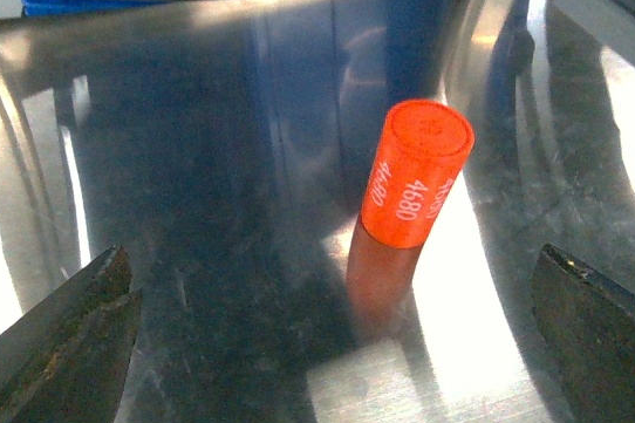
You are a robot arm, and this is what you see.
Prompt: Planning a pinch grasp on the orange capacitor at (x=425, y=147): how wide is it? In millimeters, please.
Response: 44 mm

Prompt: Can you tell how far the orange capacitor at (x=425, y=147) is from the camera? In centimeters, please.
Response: 23.9 cm

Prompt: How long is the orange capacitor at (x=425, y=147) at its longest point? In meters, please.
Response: 0.091 m

